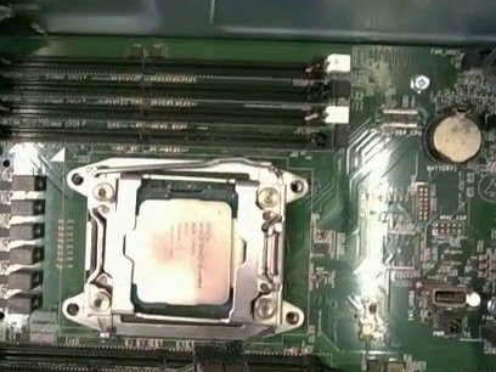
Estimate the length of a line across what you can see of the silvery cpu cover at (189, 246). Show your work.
Real size ≈ 8.3 cm
Opposite edges: (86, 243), (284, 250)
Size in pixels = sqrt((284 - 86)^2 + (250 - 243)^2) = 198 px
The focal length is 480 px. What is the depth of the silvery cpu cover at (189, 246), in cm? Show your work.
Distance = focal length * real size / size in pixels = 480 * 8.3 / 198 = 20.1 cm
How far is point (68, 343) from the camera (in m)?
0.207
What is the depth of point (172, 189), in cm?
20.5
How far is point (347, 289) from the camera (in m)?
0.206
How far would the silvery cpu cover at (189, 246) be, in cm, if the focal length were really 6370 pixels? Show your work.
Distance = focal length * real size / size in pixels = 6370 * 8.3 / 198 = 267.0 cm
